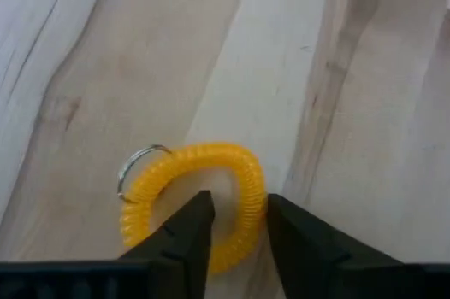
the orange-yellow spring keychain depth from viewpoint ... 10 cm
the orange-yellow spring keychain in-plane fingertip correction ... left: 2 cm, then up: 2 cm
